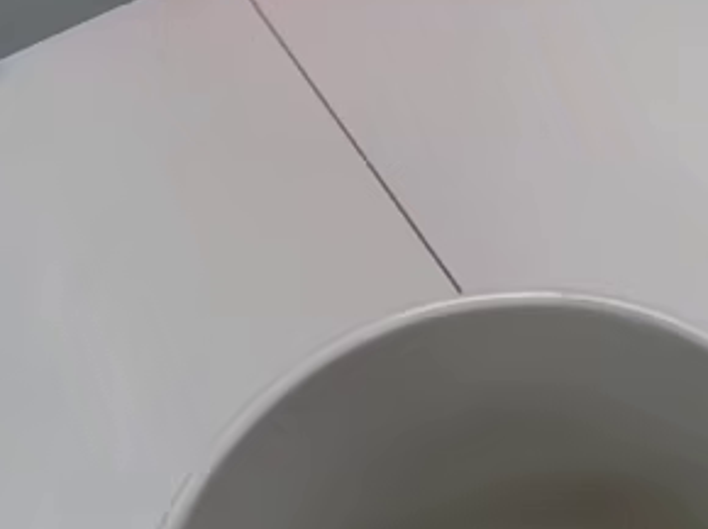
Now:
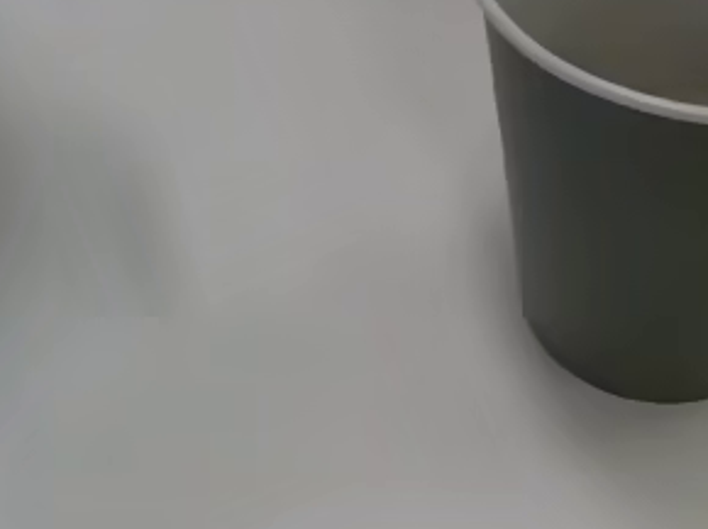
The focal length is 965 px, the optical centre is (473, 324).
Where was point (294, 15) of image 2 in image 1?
[60, 351]
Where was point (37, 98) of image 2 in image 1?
out of view
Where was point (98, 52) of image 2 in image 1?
out of view
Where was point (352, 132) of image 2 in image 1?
out of view
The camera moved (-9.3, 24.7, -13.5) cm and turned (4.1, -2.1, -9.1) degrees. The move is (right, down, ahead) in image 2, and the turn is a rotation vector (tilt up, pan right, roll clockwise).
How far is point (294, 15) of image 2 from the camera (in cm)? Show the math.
In image 1: (60, 351)
Lens distortion: small
Corrected for the turn = (60, 351) rotated by (-4.1, 2.1, 9.1) degrees = (96, 357)
Parallax in y = 357 - 15 = 342 px
Pixels from centre = 357 - 324 = 33 px
Depth = (focal length * move down - pixels from centre * move ahead) / parallax = (965 * 24.7 - 33 * (-13.5)) / 342 = (23835.5 - (-445.5)) / 342 = 24281 / 342 = 71.0 cm
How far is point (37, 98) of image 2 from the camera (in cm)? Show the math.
In image 1: out of view, so can't triangulate
Depth by eye ~ 64.5 cm
